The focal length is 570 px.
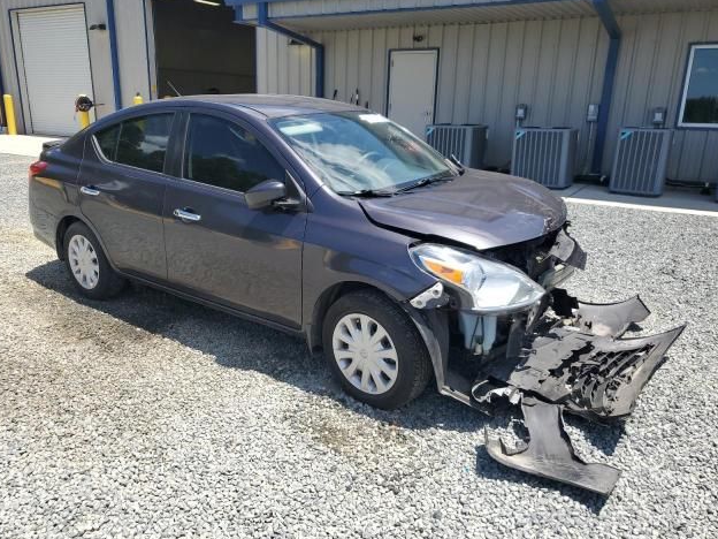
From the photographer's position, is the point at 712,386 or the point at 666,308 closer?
the point at 712,386

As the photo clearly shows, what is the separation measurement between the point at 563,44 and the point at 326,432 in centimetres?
970

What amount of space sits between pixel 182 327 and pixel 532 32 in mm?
9174

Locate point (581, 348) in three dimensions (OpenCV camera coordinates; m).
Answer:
(1.33, 0.47, 3.41)

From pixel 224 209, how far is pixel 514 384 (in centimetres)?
200

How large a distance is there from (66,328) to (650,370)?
3.85 m

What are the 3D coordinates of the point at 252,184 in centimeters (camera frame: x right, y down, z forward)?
(-65, -52, 348)

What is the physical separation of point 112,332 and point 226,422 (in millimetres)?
1548

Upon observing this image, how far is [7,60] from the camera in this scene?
1916cm

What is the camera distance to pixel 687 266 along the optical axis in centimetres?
564

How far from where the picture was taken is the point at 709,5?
29.2 feet

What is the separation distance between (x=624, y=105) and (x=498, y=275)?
344 inches

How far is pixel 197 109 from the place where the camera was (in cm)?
382

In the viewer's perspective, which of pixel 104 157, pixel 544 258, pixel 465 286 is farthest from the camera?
pixel 104 157

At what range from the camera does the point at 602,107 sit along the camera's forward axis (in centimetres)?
1006

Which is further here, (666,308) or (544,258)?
(666,308)

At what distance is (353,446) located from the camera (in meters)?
2.81

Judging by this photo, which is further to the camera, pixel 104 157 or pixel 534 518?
pixel 104 157

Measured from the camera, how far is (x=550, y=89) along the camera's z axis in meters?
10.6

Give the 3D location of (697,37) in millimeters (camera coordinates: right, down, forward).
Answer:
(5532, -3785, 9329)

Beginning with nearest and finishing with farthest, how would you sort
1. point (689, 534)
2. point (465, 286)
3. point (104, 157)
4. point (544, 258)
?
1. point (689, 534)
2. point (465, 286)
3. point (544, 258)
4. point (104, 157)

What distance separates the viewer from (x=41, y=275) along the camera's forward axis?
5.22 metres

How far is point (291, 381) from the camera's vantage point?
3.40m
